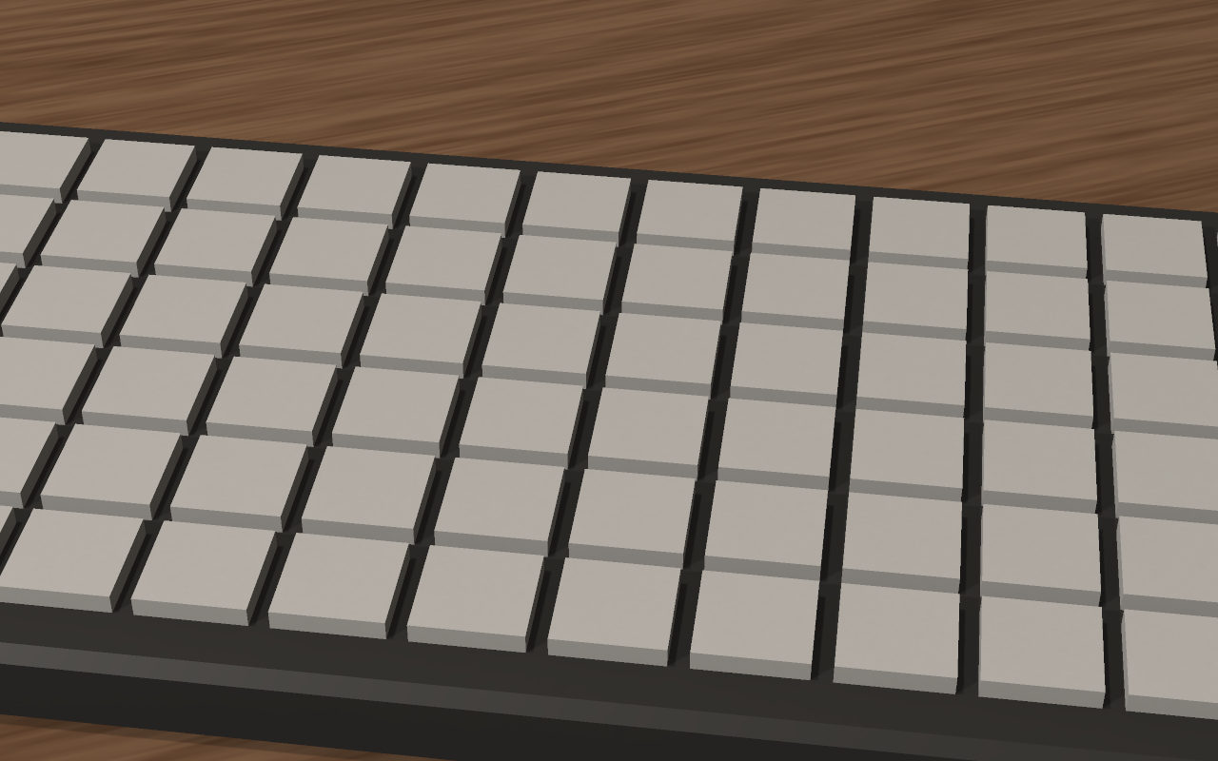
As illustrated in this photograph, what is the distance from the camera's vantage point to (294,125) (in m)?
0.44

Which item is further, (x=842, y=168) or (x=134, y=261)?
(x=842, y=168)

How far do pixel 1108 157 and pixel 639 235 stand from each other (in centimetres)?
10.2

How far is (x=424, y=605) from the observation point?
31.6 centimetres

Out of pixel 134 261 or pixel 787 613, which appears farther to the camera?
pixel 134 261

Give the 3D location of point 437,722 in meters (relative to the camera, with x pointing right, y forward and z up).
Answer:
(-0.023, 0.310, -0.045)

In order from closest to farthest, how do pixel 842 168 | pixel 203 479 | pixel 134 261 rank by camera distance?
pixel 203 479 → pixel 134 261 → pixel 842 168

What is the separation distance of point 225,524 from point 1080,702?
12.1 cm

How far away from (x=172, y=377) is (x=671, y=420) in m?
0.08

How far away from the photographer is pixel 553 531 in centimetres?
33.2

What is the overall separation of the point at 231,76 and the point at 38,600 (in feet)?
0.54

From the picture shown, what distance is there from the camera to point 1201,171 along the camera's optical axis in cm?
43.0

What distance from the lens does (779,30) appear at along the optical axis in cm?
47.0

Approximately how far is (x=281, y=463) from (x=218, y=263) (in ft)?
0.17

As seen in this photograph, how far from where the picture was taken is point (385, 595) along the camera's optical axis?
318 mm

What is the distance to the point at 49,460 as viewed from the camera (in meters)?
0.34

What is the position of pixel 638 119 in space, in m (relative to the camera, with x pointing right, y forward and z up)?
(0.006, 0.444, 0.049)

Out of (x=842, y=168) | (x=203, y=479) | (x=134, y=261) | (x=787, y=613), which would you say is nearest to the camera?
(x=787, y=613)

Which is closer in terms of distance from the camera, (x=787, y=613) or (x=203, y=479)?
(x=787, y=613)

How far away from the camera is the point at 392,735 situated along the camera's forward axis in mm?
313

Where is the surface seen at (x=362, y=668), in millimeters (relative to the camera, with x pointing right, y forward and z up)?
(-33, 311, -38)

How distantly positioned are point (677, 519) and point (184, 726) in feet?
0.24

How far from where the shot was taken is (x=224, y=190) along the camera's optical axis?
0.40m
